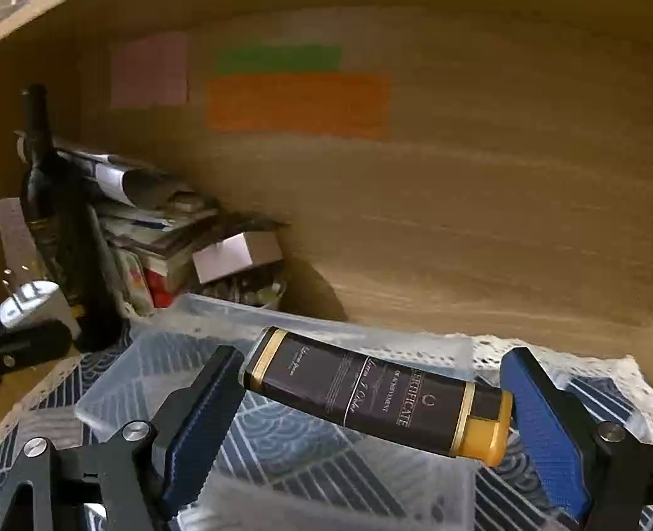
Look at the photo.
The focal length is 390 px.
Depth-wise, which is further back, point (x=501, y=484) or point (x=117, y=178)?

Point (x=117, y=178)

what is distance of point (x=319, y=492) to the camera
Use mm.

243 millimeters

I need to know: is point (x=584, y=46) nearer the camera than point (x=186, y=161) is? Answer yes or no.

Yes

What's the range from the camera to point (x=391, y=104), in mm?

329 millimeters

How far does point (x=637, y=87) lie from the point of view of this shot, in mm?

229 millimeters

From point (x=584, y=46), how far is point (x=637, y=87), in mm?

62 millimeters

